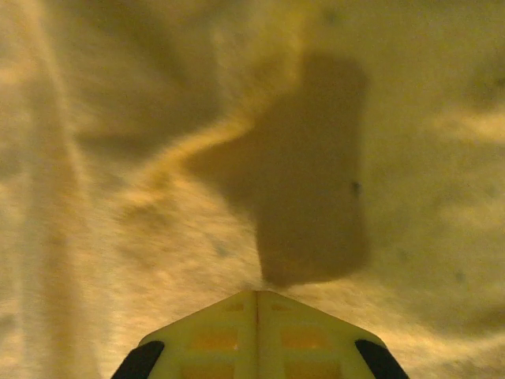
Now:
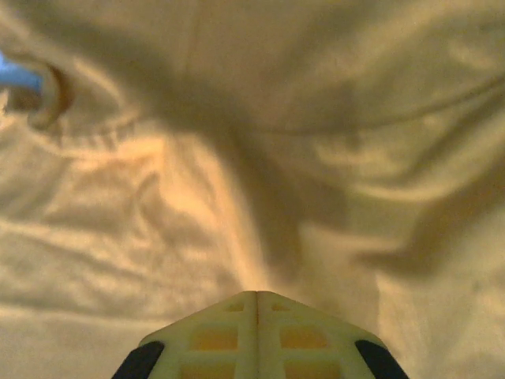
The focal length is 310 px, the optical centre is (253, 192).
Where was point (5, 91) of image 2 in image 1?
out of view
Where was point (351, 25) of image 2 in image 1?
out of view
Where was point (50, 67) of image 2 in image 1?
out of view
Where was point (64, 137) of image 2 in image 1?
out of view
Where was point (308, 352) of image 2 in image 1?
on the gripper
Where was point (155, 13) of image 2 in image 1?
out of view
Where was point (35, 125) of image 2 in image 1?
out of view
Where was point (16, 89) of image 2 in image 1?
out of view
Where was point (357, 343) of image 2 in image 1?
on the gripper
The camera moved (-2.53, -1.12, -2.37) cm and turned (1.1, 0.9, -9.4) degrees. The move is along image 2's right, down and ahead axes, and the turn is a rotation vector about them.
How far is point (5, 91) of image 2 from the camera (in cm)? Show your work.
Match in image 1: out of view, so can't triangulate
Depth: about 13.6 cm
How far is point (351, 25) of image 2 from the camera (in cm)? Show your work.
Match in image 1: out of view, so can't triangulate
Depth: about 10.0 cm
